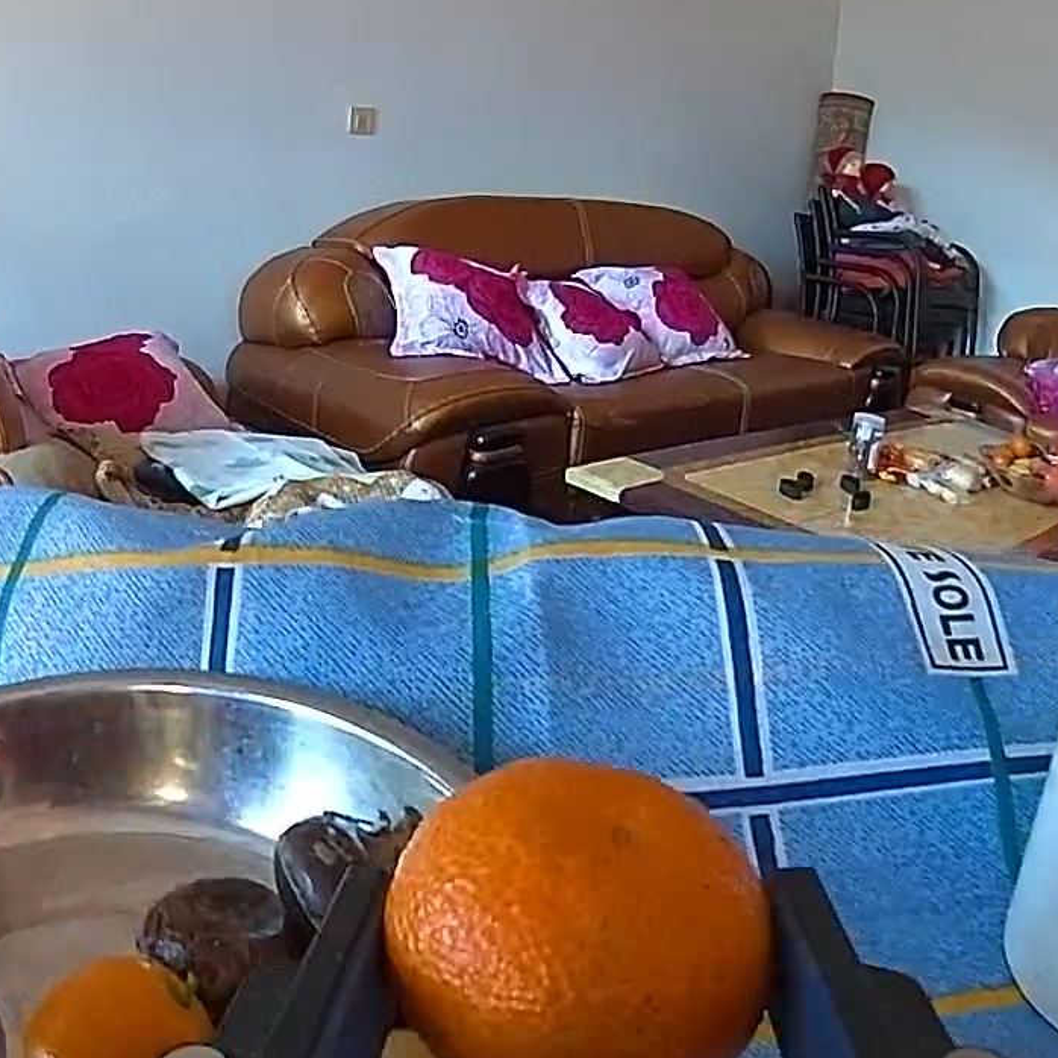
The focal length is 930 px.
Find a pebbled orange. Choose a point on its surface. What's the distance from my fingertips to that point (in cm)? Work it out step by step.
Where the fingertips would meet: pixel (582, 906), depth ≈ 12.9 cm
Pebbled orange: pixel (581, 942), depth ≈ 9.6 cm
Ahead = object depth − fingertip depth = 9.6 − 12.9 = -3.3 cm
Right of the fingertips ≈ 0.0 cm
Down from the fingertips ≈ -0.6 cm
Distance = √(ahead² + right² + down²) = √((-3.3)² + 0.0² + (-0.6)²) = 3.4 cm
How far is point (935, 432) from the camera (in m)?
2.038
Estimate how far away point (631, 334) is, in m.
2.534
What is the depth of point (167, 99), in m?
2.010
